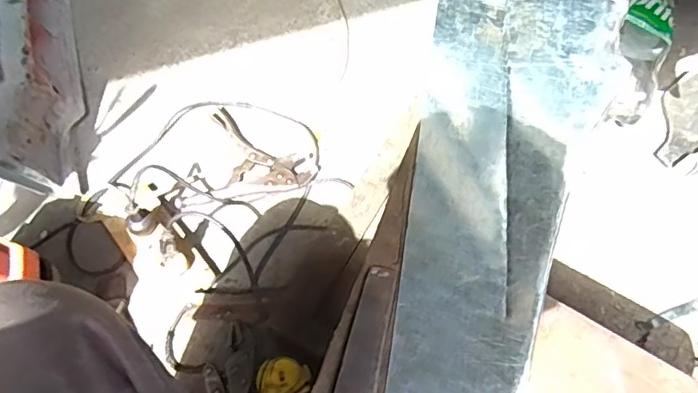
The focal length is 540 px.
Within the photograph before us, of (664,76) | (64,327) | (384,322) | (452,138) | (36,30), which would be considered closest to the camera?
(64,327)

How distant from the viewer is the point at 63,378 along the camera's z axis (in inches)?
11.17

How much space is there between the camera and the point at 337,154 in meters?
0.852

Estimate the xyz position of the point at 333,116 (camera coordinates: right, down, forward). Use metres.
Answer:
(-0.025, -0.132, 0.892)

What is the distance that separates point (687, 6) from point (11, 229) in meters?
1.192

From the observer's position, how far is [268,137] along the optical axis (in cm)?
88.7

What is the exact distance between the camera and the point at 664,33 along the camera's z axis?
82.7 centimetres

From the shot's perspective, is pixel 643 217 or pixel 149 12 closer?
pixel 643 217

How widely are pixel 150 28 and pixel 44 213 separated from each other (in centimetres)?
39.4

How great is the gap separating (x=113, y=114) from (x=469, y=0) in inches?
25.84

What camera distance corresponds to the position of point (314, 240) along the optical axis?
794 mm

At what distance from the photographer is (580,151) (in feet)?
2.610

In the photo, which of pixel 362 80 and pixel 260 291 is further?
pixel 362 80

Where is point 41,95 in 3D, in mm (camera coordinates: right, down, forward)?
(-483, -160, 878)

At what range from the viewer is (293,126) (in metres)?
0.899

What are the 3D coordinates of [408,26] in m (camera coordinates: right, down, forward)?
(0.108, -0.302, 0.957)

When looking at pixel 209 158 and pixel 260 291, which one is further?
pixel 209 158

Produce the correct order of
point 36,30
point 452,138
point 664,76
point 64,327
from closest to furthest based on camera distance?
point 64,327
point 452,138
point 664,76
point 36,30

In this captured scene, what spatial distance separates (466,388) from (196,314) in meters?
0.451

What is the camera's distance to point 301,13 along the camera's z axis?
101.7 cm

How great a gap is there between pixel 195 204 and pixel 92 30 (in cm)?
47.6

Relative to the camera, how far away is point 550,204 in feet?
1.522

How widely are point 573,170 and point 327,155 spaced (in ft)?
1.216
